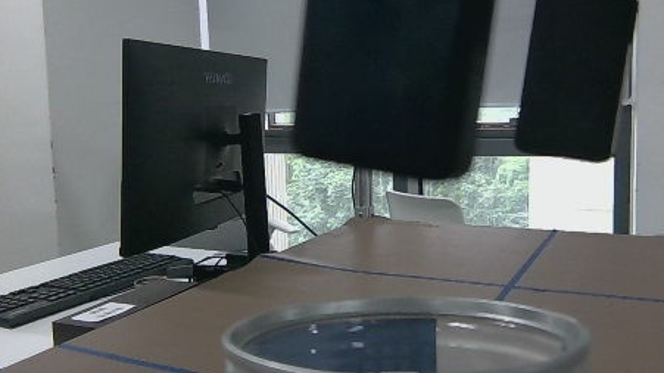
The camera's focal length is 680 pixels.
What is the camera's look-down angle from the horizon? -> 8°
